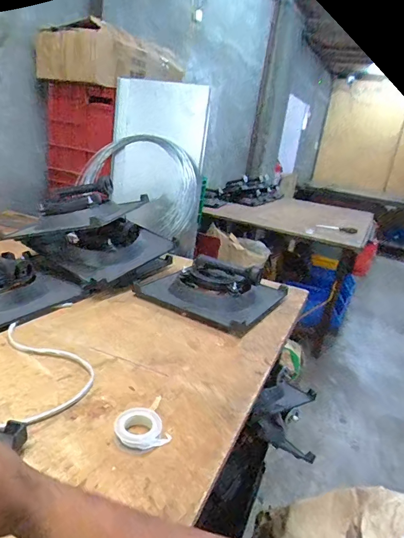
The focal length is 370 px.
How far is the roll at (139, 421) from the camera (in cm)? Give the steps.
Opposite edges: (115, 436), (171, 436)
True size ≈ 7.3 cm
Size in the image = 171 - 115 = 56 px
Distance from the camera = focal length × true size / size in the image = 370 × 7.3 / 56 = 48.2 cm
